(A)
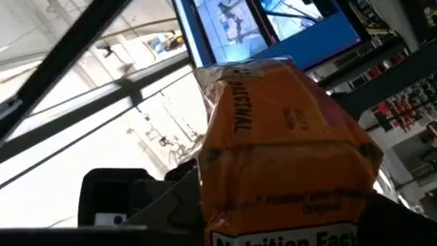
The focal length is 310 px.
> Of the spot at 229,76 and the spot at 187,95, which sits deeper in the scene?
the spot at 187,95
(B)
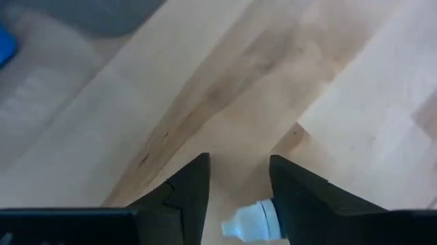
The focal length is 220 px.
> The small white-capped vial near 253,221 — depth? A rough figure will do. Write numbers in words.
ten centimetres
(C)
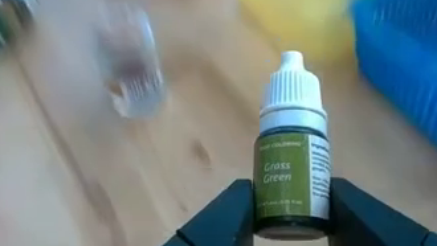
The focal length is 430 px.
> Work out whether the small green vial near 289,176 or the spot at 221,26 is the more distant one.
the spot at 221,26
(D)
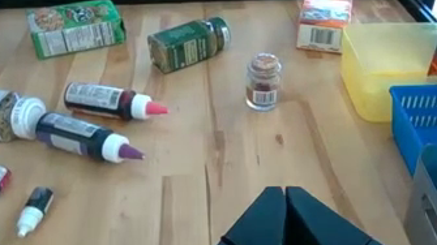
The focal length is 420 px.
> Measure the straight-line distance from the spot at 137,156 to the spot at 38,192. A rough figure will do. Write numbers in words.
nine centimetres
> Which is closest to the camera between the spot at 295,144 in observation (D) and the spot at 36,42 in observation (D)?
the spot at 295,144 in observation (D)
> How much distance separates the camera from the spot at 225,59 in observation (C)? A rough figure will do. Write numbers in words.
thirty-three centimetres
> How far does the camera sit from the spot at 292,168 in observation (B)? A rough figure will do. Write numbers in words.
nine centimetres
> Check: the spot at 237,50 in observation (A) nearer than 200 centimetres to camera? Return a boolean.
true
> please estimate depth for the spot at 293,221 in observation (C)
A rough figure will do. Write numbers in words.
nine centimetres
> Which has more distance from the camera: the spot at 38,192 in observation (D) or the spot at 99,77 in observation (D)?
the spot at 99,77 in observation (D)
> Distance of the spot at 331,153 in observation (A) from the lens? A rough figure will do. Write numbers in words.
six centimetres
